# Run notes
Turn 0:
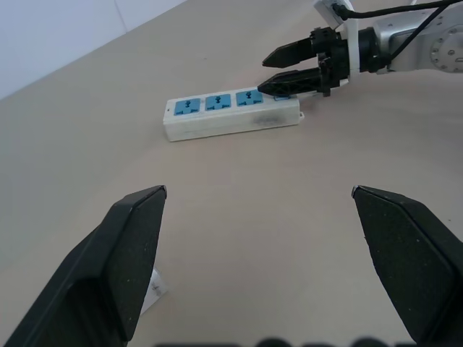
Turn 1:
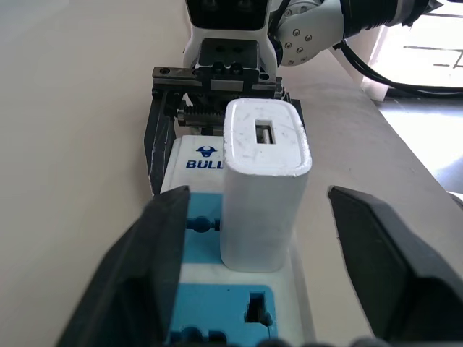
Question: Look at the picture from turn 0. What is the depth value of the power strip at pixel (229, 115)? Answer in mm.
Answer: 360 mm

